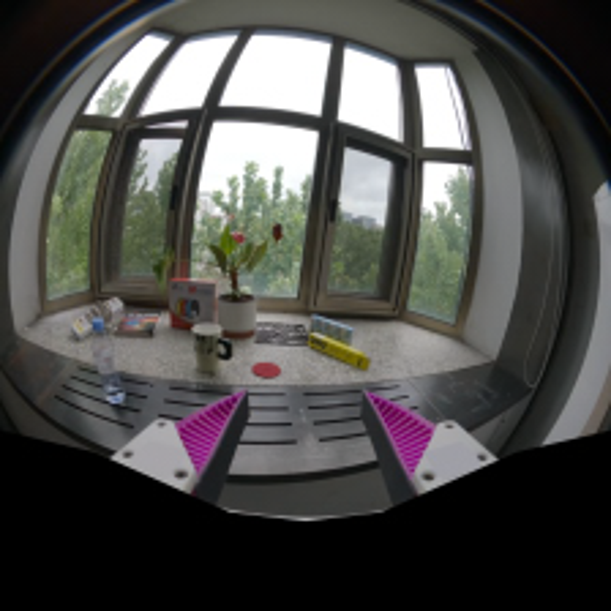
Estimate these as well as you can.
1. Compute the depth of the point at (156,195) in camera coordinates. (in centimetres) Roughly is fine. Reply in plain English.
Maybe 102 cm.
2. Please report the distance between the lens and the dark slatted ledge at (301,413). (in centimetres) Roughly is fine. Reply in plain English.
I'd estimate 55 cm.
3. The point at (143,355) and the yellow box at (339,350): distance? (in centimetres) Roughly is fine. Reply in plain English.
Looks like 70 cm.
